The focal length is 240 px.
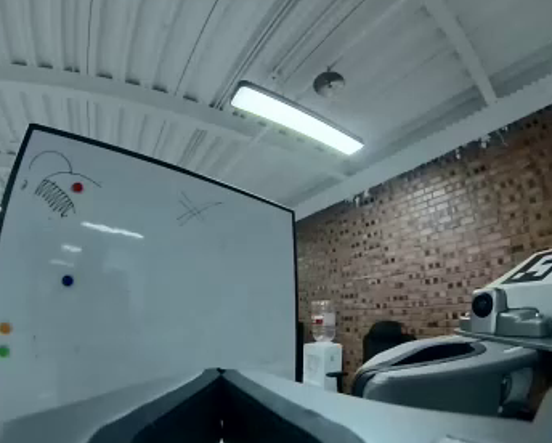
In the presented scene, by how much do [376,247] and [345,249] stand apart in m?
0.382

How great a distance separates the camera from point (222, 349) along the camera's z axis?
2.580 ft

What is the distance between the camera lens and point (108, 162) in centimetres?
66.6

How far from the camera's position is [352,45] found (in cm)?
151.9

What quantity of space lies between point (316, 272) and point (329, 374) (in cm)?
130.2

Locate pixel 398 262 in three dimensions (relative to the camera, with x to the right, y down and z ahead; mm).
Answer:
(1190, 366, 2278)

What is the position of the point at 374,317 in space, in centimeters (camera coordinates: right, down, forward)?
(101.8, 92.4, 231.0)

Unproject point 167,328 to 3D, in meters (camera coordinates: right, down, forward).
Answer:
(-0.334, 0.337, 0.662)

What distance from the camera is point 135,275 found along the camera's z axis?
2.091 feet

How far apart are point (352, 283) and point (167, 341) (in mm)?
2317

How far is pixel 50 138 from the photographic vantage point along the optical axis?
0.538 meters

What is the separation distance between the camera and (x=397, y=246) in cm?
232.9

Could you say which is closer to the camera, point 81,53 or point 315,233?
point 81,53

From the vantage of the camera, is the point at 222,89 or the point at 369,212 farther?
the point at 369,212

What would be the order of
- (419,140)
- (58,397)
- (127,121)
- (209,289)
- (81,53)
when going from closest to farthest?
1. (58,397)
2. (209,289)
3. (81,53)
4. (127,121)
5. (419,140)

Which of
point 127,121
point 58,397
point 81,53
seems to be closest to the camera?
point 58,397

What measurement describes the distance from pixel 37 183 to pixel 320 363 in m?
2.545

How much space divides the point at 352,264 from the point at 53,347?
2.694 meters

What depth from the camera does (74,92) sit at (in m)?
1.398

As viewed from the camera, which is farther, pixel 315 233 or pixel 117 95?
pixel 315 233

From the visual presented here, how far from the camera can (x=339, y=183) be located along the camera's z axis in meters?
3.100

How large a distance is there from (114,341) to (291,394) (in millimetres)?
703

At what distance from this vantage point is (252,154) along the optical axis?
274.6 centimetres
